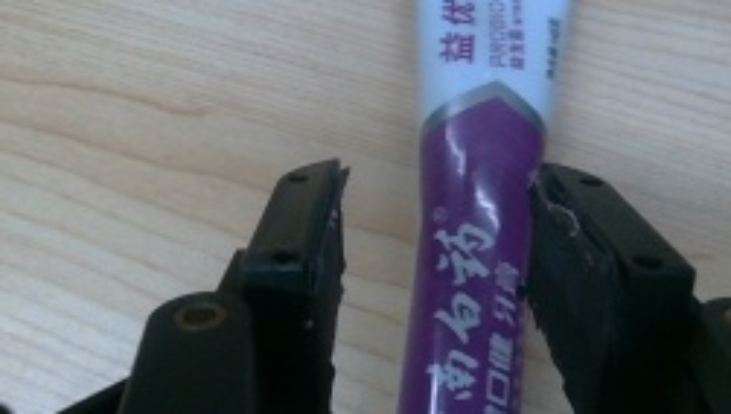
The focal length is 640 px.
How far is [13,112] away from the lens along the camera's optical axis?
6.95 inches

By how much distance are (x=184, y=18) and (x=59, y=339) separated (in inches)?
3.66

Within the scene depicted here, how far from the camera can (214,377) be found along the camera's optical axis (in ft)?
0.202

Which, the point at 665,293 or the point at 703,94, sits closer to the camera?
the point at 665,293

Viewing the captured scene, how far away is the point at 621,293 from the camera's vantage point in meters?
0.072

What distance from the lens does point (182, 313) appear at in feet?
0.235

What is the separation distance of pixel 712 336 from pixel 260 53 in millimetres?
137

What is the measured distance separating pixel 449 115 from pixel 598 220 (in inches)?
2.68

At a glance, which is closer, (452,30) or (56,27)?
(452,30)

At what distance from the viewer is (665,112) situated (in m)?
0.165

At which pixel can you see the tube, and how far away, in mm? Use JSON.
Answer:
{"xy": [493, 112], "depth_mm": 144}

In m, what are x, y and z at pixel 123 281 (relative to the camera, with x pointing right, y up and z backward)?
(-0.064, -0.020, -0.170)

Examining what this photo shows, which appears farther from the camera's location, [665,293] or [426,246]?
[426,246]

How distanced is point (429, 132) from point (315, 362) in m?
0.082

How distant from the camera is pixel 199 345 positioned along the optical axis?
6.6cm

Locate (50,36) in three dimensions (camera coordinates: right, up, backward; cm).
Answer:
(-8.9, 4.8, -17.8)

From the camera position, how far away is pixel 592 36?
0.551 feet

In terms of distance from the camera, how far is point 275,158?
17.0 centimetres
